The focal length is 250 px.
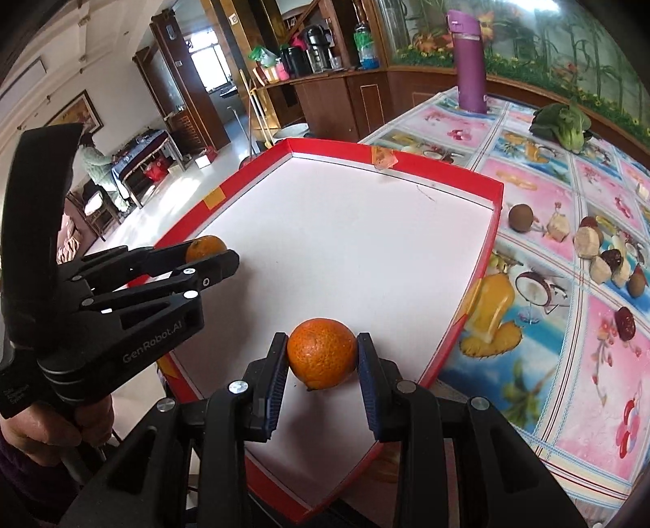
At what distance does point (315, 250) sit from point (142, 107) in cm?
498.6

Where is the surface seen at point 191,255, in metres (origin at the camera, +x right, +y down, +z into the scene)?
(-0.091, -0.013, 0.157)

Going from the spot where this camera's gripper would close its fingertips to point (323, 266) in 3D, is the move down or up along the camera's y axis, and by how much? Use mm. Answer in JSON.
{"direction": "up", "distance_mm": 42}

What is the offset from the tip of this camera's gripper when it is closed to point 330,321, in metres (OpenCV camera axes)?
(0.003, -0.015, -0.017)

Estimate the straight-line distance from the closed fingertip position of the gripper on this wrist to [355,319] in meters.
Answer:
0.027

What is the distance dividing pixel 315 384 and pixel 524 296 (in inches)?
5.97

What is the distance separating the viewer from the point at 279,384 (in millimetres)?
90

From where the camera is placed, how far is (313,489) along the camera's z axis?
0.307ft

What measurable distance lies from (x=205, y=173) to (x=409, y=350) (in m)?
3.028

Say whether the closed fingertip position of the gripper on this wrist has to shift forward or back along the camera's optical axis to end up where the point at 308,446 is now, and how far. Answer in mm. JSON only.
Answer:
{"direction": "back", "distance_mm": 20}

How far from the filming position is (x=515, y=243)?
0.161 m

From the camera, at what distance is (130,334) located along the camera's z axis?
72 millimetres

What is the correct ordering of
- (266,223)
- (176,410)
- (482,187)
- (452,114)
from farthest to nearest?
(452,114) > (266,223) > (482,187) > (176,410)

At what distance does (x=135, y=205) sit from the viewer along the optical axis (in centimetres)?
271.6

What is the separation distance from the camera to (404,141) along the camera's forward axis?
0.288m

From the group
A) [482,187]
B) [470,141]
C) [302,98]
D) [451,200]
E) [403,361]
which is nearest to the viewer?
[403,361]

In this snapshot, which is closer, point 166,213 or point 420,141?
point 420,141

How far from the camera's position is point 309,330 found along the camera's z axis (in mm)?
107

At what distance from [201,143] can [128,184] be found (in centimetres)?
123.4

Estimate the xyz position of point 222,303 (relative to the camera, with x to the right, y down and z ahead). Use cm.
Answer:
(-7.6, 2.2, 17.9)

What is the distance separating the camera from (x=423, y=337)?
13.0 centimetres

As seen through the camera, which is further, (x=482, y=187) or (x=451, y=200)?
(x=451, y=200)

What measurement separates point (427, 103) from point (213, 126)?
340.0cm

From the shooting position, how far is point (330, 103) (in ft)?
4.125

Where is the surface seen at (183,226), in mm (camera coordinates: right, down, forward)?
(-148, -52, 236)

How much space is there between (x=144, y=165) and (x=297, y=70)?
122.08 inches

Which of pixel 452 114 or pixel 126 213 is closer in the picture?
pixel 452 114
